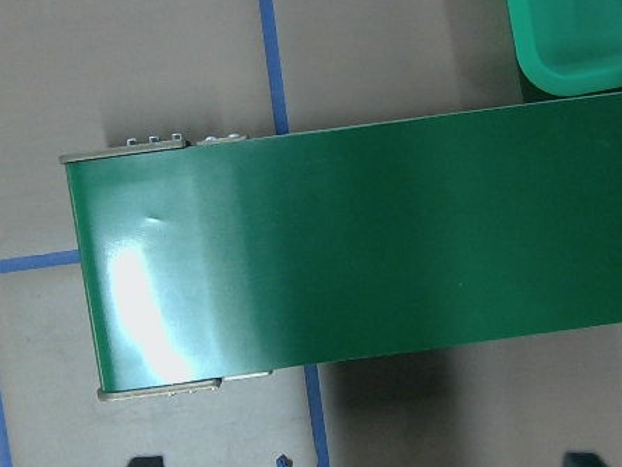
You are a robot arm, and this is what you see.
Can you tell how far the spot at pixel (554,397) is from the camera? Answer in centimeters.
49.6 centimeters
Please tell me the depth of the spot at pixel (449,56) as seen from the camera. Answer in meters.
0.475 meters
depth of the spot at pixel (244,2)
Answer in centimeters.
47.0 centimeters
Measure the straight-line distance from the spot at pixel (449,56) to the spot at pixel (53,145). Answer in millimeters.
299 millimeters
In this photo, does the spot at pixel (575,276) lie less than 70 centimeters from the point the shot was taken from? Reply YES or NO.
YES
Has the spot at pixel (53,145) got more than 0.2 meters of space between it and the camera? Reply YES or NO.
YES
